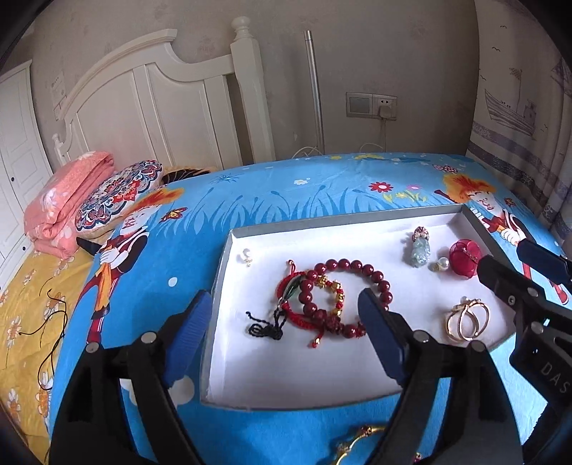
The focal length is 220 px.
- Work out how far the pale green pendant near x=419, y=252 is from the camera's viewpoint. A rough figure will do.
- about 19 centimeters
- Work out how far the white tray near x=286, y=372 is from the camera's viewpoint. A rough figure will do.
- about 14 centimeters
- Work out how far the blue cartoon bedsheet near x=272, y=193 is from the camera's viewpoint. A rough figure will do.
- about 33 centimeters
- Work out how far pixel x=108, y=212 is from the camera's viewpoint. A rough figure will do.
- about 47 centimeters
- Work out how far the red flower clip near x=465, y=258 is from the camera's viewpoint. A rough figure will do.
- about 16 centimeters
